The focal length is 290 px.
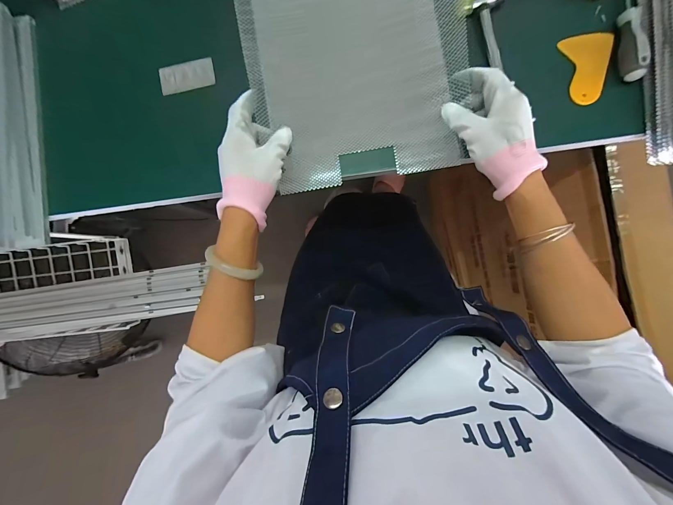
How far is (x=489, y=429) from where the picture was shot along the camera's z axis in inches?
7.74

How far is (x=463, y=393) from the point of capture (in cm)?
21.6

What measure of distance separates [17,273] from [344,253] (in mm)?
712

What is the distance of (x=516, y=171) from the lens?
0.282 meters

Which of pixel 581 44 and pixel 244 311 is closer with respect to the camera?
pixel 244 311

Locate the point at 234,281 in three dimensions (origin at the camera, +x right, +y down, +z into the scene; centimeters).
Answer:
(-10.9, 3.1, 31.6)

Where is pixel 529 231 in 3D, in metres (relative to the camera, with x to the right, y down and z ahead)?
(0.200, -0.022, 0.305)

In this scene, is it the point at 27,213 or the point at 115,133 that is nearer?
the point at 27,213

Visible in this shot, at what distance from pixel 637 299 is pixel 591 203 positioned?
0.222 meters

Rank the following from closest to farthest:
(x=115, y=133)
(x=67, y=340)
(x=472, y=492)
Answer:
(x=472, y=492) → (x=115, y=133) → (x=67, y=340)

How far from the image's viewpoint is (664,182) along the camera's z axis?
20.71 inches

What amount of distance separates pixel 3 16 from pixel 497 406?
28.86 inches

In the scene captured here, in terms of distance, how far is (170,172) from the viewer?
0.621 m

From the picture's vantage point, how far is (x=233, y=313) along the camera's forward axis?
32.1 cm

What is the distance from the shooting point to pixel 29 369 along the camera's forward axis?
0.822 m

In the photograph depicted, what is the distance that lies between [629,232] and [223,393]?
0.696 meters

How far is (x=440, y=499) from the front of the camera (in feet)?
0.540

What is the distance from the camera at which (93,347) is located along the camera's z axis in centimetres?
100.2

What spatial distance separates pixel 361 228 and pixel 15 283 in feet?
2.506

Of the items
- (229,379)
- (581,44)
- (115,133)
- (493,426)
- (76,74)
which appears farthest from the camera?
(115,133)

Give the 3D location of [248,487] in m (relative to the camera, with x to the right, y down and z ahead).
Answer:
(-0.054, 0.146, 0.183)

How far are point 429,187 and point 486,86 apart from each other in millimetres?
795

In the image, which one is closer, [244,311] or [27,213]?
[244,311]
